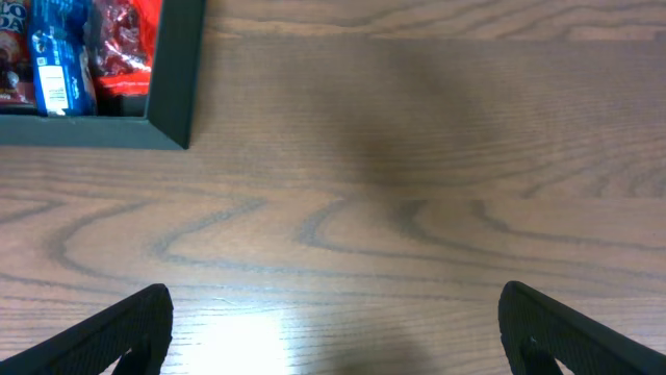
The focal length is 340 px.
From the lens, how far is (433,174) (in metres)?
0.339

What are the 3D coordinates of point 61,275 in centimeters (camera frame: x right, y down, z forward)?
(-24.8, 8.3, 30.9)

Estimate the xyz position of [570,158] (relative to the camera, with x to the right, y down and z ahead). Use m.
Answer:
(0.250, -0.028, 0.347)

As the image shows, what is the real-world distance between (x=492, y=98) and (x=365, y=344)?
0.921ft

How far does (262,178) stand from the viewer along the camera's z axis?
33.3cm

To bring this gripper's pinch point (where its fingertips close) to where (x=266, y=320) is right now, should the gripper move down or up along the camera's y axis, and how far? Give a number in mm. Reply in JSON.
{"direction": "down", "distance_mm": 88}

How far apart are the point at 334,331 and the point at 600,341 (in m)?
0.272

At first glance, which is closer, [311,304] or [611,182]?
[311,304]

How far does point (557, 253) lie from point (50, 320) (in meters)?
0.478

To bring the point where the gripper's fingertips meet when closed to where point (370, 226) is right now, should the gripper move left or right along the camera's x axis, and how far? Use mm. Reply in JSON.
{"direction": "right", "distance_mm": 40}

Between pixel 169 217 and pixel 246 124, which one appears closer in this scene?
pixel 169 217

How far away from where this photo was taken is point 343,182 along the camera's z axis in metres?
0.335

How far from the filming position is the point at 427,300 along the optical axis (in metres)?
0.315

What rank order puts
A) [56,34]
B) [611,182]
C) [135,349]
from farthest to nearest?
[611,182]
[56,34]
[135,349]

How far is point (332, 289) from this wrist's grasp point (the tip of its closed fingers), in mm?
228

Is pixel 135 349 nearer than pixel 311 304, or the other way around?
pixel 135 349

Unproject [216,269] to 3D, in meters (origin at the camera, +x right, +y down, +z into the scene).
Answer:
(-0.105, 0.078, 0.314)

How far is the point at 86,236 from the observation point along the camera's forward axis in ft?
1.039

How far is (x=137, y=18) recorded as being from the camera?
1.032 feet

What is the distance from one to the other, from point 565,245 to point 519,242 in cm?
4.6

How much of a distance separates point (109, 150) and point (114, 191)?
0.139 feet

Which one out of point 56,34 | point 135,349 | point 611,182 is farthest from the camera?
point 611,182

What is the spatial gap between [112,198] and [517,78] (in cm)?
43.5

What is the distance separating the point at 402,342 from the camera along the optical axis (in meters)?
0.307

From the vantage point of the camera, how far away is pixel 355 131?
1.134ft

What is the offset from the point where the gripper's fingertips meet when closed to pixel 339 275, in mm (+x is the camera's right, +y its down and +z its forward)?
(9, 49, 222)

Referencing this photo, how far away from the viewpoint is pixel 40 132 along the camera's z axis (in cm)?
27.7
